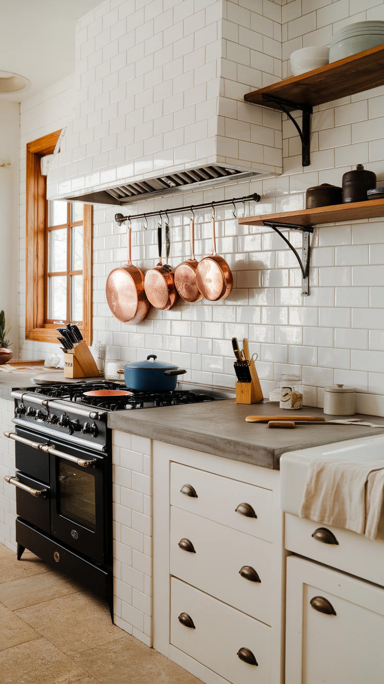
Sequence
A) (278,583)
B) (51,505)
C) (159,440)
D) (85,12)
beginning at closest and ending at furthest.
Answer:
1. (278,583)
2. (159,440)
3. (51,505)
4. (85,12)

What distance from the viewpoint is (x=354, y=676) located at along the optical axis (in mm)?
1525

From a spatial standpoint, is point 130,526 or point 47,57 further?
point 47,57

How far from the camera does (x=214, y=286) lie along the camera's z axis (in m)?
2.88

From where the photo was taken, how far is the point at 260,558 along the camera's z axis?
1806 mm

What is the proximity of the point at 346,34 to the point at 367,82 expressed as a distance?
195 mm

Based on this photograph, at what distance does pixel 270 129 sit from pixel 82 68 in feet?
4.31

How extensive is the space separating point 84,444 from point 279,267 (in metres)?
1.19

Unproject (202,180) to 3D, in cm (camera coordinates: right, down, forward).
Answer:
(5, -82, 294)

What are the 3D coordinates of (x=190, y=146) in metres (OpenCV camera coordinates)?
(-0.01, -0.83, 2.49)

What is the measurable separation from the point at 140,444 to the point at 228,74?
5.13 feet

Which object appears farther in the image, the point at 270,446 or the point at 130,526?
the point at 130,526

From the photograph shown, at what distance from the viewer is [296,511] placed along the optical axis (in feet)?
5.35

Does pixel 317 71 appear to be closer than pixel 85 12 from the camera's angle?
Yes

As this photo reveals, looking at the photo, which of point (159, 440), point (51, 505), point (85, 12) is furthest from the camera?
point (85, 12)

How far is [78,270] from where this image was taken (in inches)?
176

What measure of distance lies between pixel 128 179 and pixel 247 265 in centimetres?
72

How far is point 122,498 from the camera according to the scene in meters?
2.40

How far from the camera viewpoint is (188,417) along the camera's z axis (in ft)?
7.44

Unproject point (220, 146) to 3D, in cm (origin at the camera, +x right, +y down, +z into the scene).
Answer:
(12, -80, 238)

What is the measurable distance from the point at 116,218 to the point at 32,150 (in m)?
1.64

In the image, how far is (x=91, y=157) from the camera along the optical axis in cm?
310

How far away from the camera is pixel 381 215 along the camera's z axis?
220 cm
